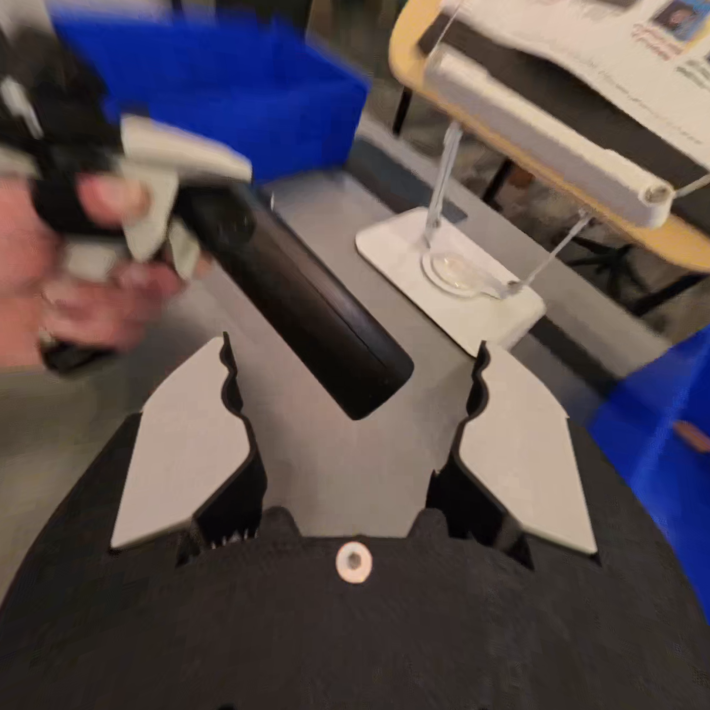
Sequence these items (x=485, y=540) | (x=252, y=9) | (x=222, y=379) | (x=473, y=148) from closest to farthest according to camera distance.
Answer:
(x=485, y=540), (x=222, y=379), (x=252, y=9), (x=473, y=148)

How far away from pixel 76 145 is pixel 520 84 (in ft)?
0.947

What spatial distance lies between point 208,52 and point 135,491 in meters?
0.586

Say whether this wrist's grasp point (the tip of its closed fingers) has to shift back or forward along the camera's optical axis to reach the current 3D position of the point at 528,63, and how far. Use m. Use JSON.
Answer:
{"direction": "forward", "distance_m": 0.079}

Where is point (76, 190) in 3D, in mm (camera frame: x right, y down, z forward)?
(-123, -73, 132)

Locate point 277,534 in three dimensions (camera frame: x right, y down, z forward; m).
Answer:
(-0.014, 0.034, 0.056)

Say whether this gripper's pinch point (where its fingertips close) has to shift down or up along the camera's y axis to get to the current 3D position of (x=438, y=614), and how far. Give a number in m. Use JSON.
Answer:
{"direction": "down", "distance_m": 0.047}

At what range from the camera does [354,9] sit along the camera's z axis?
399.6cm

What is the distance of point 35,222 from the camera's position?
13.9 cm

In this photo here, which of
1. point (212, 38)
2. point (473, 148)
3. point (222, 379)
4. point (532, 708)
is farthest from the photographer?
point (473, 148)

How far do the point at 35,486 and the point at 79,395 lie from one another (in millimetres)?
60

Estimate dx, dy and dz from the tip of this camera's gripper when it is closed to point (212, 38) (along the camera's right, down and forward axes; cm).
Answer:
(-19.4, -42.2, 26.1)

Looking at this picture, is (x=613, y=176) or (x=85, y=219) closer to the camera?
(x=85, y=219)

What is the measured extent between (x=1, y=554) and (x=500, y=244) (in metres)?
0.572

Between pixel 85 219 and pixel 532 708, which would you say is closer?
pixel 532 708

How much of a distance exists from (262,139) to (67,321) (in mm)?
301

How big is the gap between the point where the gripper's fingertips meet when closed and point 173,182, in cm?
12.1

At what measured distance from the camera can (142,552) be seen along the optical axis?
5.4 cm

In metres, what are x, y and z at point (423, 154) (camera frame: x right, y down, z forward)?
(0.524, -1.534, 2.274)

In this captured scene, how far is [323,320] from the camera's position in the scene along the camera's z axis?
145mm

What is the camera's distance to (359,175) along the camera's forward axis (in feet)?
1.509

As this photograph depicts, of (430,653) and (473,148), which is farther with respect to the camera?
(473,148)

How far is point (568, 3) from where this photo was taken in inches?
8.40

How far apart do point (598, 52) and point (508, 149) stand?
71 mm

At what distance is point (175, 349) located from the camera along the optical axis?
0.814ft

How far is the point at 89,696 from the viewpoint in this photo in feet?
0.120

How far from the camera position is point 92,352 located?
0.167 meters
